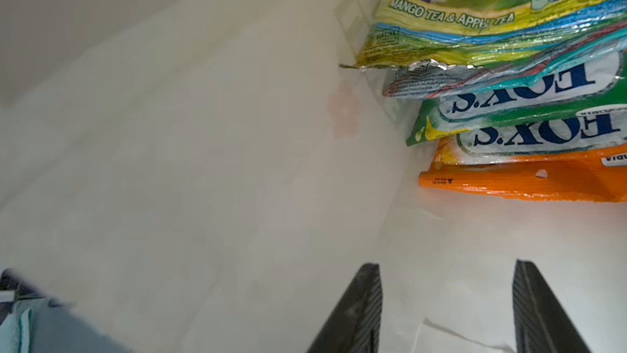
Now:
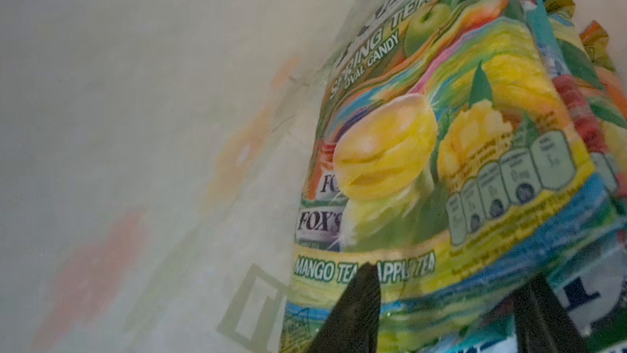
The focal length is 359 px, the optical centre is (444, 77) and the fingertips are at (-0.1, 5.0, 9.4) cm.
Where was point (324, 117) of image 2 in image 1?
out of view
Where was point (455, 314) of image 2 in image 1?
[516, 50]
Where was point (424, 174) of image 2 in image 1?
out of view
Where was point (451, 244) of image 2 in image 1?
[531, 9]
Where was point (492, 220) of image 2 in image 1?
out of view
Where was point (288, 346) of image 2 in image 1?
[374, 47]
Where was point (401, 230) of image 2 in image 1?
[485, 2]
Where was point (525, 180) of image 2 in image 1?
out of view
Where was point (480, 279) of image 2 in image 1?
[549, 27]
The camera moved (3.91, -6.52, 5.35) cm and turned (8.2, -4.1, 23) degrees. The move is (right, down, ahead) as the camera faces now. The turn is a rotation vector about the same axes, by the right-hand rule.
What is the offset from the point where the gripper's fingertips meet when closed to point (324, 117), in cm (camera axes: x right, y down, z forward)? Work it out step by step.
Same point in image 1: out of view, so can't triangulate
Estimated depth ≈ 16.6 cm
Right of the camera ≈ -5.5 cm
Down from the camera ≈ 1.7 cm
Offset = (right, down, depth) − fingertips = (-5.5, 1.7, 16.6) − (-0.1, 5.0, 9.4) = (-5.4, -3.3, 7.2) cm
Between the fingers? no
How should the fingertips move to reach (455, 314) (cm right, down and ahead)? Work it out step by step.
Same point in image 1: (516, 50)
Lens distortion: small, but non-square pixels can throw off triangulation
Estimated depth ≈ 9.6 cm
Right of the camera ≈ 0.3 cm
Down from the camera ≈ 5.9 cm
Offset = (right, down, depth) − fingertips = (0.3, 5.9, 9.6) − (-0.1, 5.0, 9.4) = (0.4, 0.9, 0.2) cm
Between the fingers? yes
